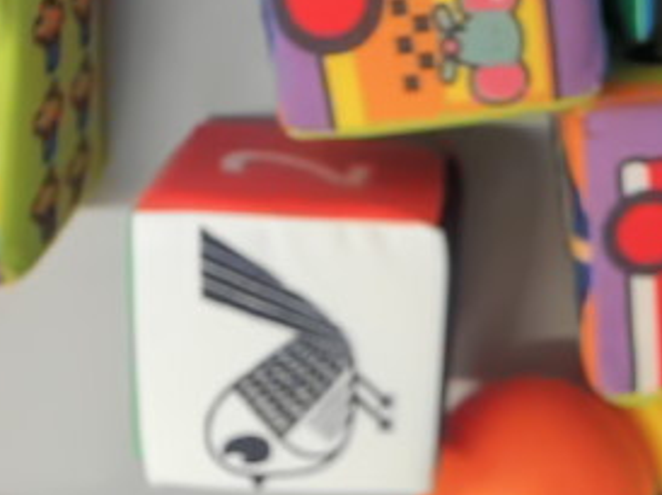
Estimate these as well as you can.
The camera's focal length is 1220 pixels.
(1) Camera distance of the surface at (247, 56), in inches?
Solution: 14.5
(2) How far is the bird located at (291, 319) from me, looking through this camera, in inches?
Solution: 12.2
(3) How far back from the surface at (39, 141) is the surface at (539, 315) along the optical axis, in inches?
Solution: 2.4
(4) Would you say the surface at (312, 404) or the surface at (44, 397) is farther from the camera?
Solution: surface at (44, 397)
